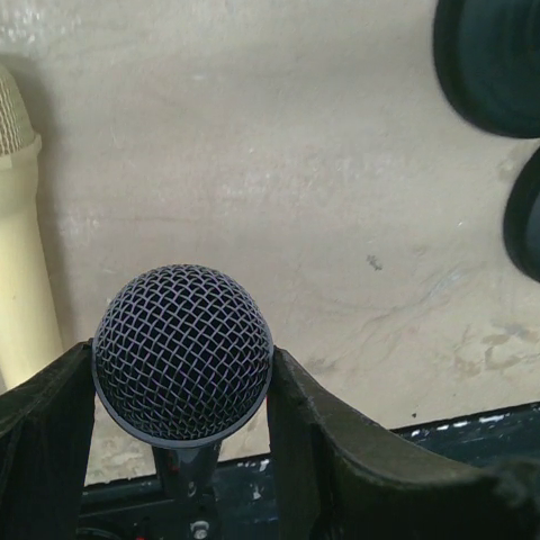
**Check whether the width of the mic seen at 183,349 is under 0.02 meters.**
no

